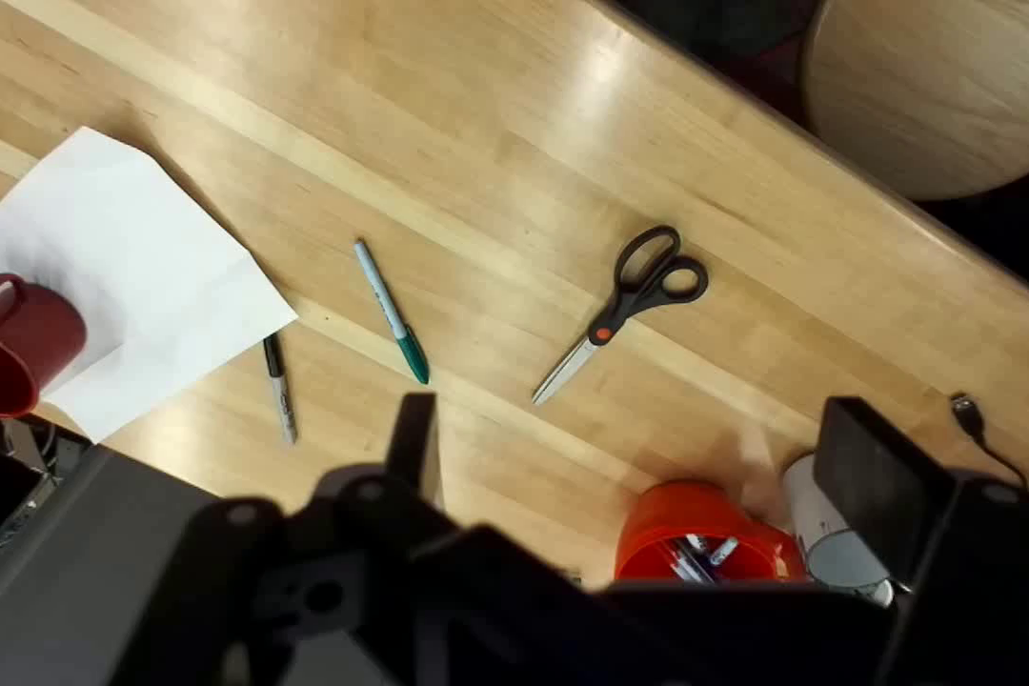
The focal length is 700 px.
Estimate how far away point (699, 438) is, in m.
0.62
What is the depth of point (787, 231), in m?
0.51
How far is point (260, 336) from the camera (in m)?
0.60
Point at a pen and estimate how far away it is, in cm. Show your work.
Pixel: (401, 332)
Edge pixels: (357, 241), (427, 381)
Apparent span = sqrt((427 - 357)**2 + (381 - 241)**2) = 157 px
Real span ~ 13.5 cm
Distance from the camera = focal length * real span / apparent span = 700 * 13.5 / 157 = 60.2 cm
